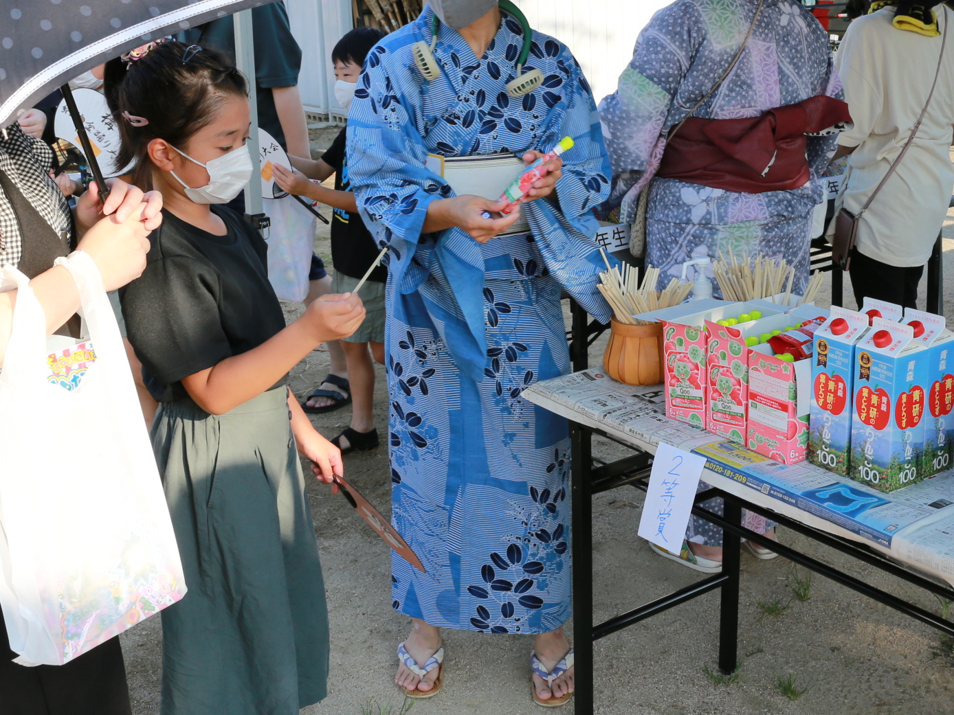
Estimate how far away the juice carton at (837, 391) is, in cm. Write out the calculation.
Edge pixels: (845, 308), (821, 467)
True span ≈ 26.5 cm
Span in the image = √((845 − 821)² + (467 − 308)²) = 161 px
Focal length ≈ 1110 px
Depth = focal length × true span ÷ span in the image = 1110 × 26.5 ÷ 161 = 182.7 cm
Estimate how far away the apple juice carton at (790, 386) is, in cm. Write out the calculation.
Edge pixels: (796, 308), (774, 459)
True span ≈ 26.3 cm
Span in the image = √((796 − 774)² + (459 − 308)²) = 153 px
Depth = focal length × true span ÷ span in the image = 1110 × 26.3 ÷ 153 = 190.8 cm
